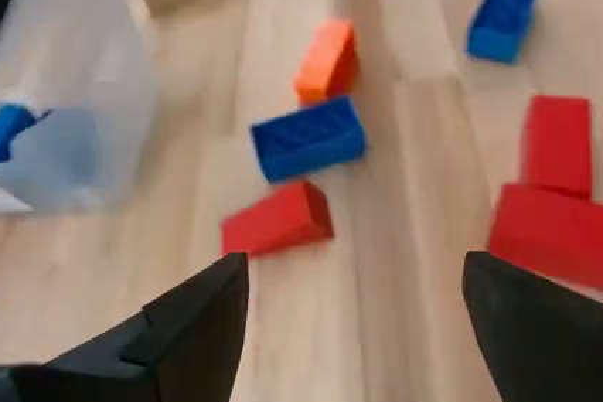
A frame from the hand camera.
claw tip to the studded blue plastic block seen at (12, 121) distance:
0.285 meters
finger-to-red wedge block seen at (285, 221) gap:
0.138 meters
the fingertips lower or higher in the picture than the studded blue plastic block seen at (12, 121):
lower
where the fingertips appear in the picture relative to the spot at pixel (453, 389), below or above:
above
